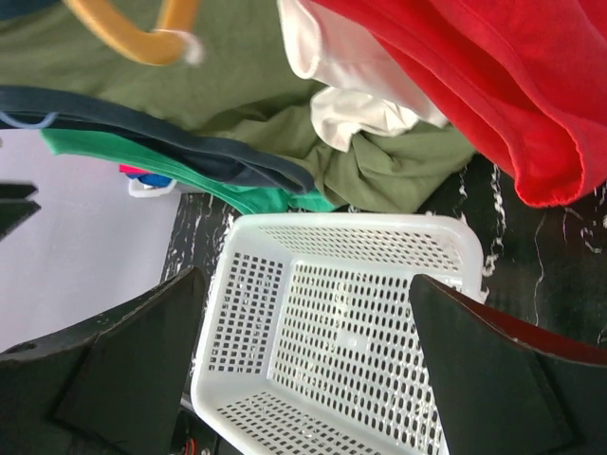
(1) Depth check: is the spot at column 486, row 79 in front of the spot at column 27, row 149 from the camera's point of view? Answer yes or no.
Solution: Yes
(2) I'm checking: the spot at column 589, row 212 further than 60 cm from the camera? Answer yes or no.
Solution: No
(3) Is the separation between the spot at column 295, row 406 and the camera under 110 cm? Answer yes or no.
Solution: Yes
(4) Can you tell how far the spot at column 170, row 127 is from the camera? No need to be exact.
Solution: That's 27 cm.
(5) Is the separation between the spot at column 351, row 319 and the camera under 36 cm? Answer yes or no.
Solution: No
